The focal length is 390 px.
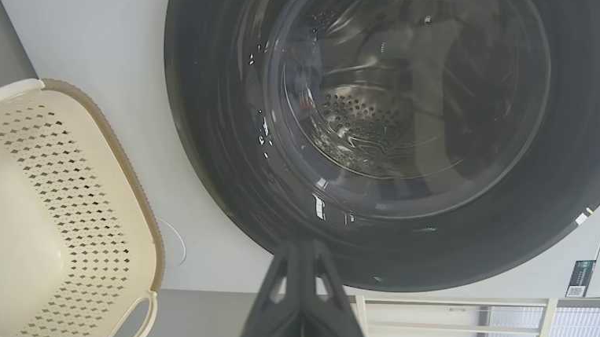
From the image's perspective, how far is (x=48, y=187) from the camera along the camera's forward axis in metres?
0.47

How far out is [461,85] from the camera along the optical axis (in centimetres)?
38.5

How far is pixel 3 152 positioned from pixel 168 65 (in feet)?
0.73

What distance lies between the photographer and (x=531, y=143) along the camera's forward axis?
378 mm

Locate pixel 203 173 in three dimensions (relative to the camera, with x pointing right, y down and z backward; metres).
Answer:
(-0.107, 0.007, -0.432)

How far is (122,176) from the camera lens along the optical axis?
457 mm

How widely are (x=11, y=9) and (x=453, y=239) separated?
0.56 m

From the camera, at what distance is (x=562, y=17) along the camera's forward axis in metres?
0.32

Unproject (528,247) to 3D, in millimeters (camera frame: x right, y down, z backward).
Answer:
(245, 85, -400)

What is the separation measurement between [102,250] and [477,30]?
508 millimetres

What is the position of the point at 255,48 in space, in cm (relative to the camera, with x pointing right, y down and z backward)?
(-4.4, -11.8, -38.6)

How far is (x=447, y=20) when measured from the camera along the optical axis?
1.202ft

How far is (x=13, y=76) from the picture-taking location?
17.98 inches

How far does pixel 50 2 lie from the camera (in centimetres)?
41.7

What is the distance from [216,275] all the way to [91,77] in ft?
1.03

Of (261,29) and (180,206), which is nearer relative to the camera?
(261,29)

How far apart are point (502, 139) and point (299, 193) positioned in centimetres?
22.4

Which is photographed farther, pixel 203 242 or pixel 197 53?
pixel 203 242

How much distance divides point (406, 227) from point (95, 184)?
0.37 m

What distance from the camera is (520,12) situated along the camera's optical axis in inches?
13.27
